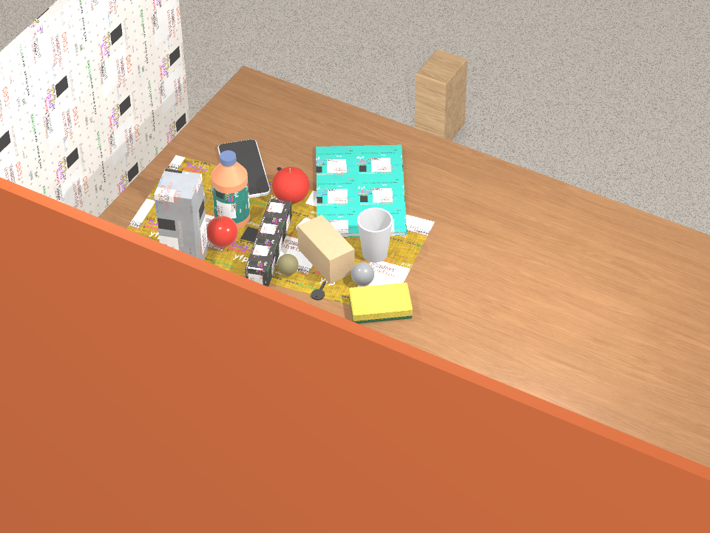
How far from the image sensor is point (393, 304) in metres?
3.449

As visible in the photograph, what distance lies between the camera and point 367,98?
17.564 feet

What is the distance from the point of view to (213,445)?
3168 millimetres

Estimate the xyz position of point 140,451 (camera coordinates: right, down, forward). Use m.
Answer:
(-0.368, 0.317, 3.299)

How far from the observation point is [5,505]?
368.9 cm

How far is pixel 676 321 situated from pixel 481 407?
82.0cm

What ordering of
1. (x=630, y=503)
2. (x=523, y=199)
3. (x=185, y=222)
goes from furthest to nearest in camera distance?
(x=523, y=199)
(x=185, y=222)
(x=630, y=503)

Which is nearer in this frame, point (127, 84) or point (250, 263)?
point (250, 263)

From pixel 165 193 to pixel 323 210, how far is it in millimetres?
360

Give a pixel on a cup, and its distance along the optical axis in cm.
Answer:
(375,233), 349.4 cm

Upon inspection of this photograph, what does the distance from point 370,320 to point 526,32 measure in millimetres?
2295

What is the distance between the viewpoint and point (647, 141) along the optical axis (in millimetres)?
5217

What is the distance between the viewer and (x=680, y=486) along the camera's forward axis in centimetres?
262.5

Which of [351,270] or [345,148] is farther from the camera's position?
[345,148]

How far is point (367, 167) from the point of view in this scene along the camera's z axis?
373.1 cm

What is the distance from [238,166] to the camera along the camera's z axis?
355.5 cm

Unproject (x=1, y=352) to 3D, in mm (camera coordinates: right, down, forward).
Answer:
(-611, 148, 3325)

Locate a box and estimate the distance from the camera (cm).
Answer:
(325, 249), 349.8 cm

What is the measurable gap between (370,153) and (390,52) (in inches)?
70.25
